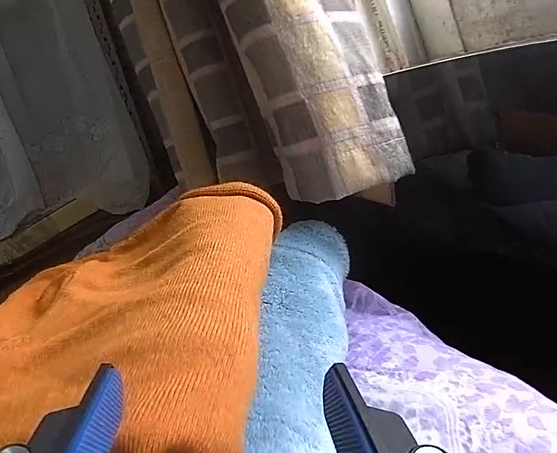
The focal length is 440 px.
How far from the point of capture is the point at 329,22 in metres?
0.283

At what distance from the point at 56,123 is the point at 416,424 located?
71.8cm

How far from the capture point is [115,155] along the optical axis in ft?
2.317

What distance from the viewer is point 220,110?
0.389m

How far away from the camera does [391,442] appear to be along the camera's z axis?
0.080 metres

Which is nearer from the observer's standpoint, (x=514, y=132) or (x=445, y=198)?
(x=514, y=132)

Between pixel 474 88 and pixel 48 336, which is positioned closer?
pixel 48 336

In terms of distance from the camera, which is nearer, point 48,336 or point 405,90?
point 48,336

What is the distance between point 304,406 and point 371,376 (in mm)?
75

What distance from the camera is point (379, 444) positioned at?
0.079 m

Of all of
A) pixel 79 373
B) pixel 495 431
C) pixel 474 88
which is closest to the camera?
pixel 79 373

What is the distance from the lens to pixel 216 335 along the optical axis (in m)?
0.139

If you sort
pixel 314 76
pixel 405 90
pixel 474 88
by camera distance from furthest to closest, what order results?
pixel 405 90 > pixel 474 88 > pixel 314 76

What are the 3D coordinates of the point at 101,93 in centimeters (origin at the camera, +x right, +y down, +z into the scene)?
(-30.7, -24.3, 70.2)

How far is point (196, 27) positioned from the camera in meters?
0.368

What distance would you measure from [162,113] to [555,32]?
0.409 metres

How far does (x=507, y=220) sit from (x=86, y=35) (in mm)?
741

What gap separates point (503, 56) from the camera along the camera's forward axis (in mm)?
296

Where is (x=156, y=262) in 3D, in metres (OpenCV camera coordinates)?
(-0.061, 0.018, 0.210)

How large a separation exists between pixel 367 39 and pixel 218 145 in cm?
17.1

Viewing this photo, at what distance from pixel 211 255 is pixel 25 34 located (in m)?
0.720

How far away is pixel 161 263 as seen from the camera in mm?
204

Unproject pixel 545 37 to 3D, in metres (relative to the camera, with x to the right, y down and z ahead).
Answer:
(0.269, -0.190, 0.342)
